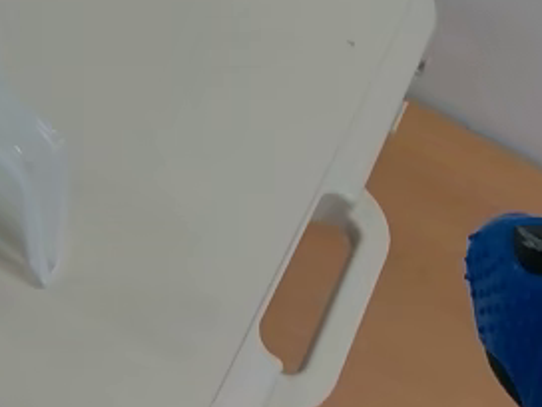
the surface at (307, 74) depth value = 0.449 meters.
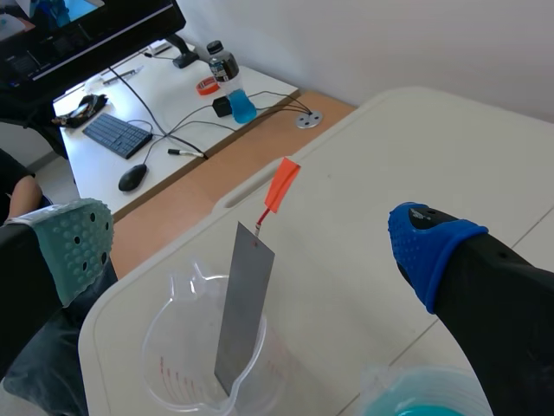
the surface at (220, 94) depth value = 1.132 meters.
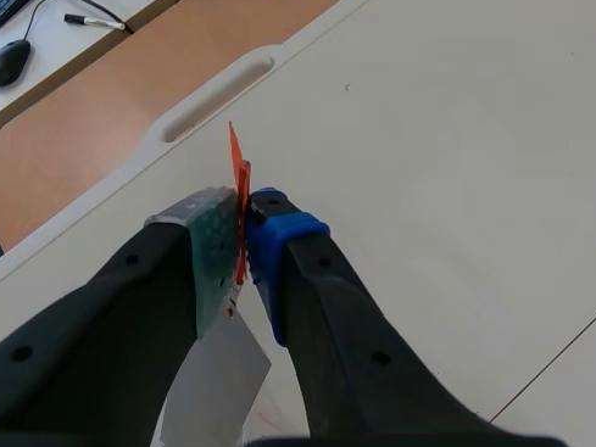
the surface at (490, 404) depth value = 0.226 meters.
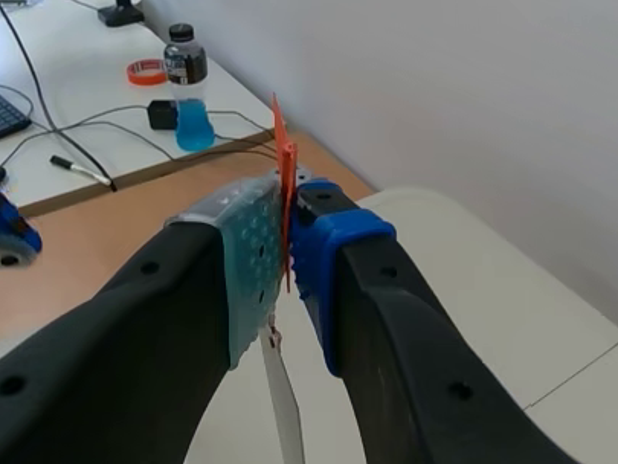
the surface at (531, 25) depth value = 0.619 meters.
